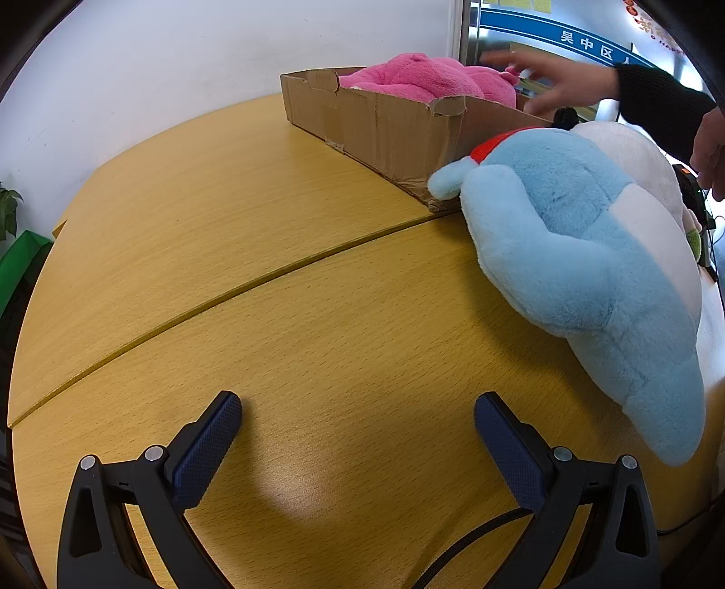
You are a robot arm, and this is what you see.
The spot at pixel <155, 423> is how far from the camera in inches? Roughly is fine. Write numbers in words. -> Four inches
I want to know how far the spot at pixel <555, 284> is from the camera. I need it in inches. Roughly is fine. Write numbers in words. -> Three inches
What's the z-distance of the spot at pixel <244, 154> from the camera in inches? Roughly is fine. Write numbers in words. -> Eleven inches
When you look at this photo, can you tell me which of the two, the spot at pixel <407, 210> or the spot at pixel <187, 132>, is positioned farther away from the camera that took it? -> The spot at pixel <187, 132>
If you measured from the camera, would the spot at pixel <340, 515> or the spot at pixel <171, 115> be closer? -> The spot at pixel <340, 515>
